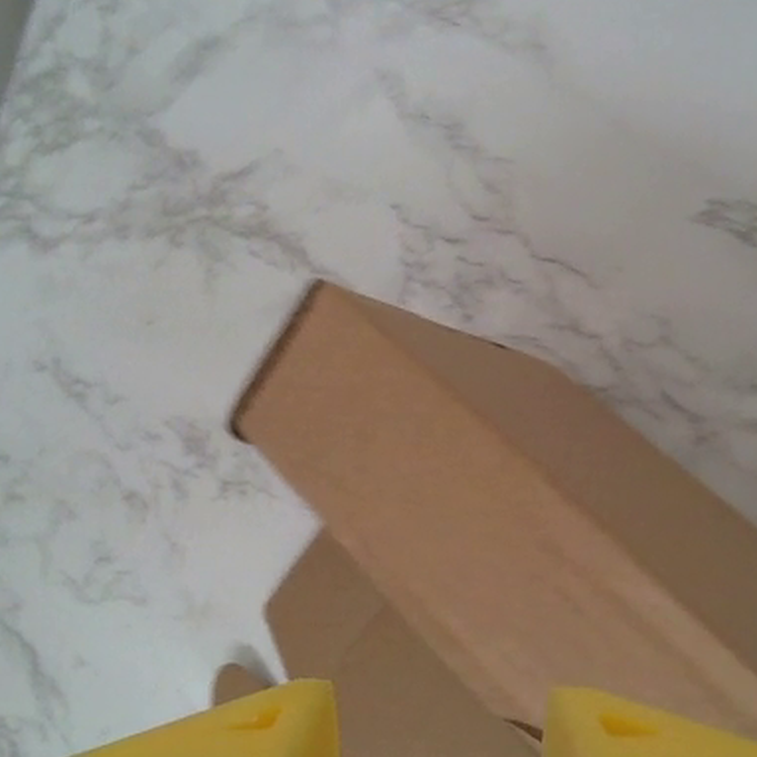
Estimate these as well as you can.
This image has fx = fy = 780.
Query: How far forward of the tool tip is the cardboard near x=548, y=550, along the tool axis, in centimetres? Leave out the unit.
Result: 7.0
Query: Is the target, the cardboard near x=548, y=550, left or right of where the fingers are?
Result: right
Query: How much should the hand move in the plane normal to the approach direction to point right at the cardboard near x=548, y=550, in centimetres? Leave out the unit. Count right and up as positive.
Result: [2.3, -2.3]
